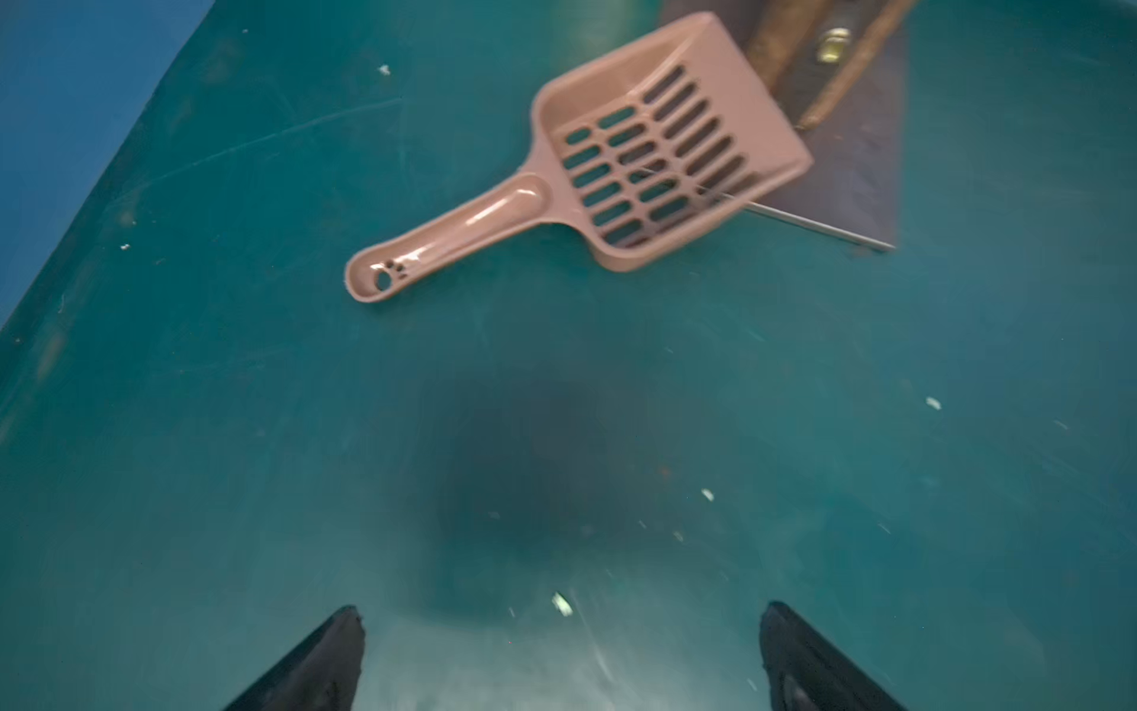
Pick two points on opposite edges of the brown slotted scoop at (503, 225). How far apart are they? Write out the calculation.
Physical size: about 19.7 cm
Opposite edges: (364, 301), (762, 84)
Size in the image = sqrt((762 - 364)^2 + (301 - 84)^2) = 453 px
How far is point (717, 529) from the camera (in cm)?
16.6
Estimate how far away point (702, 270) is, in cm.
19.3
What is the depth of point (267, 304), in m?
0.177
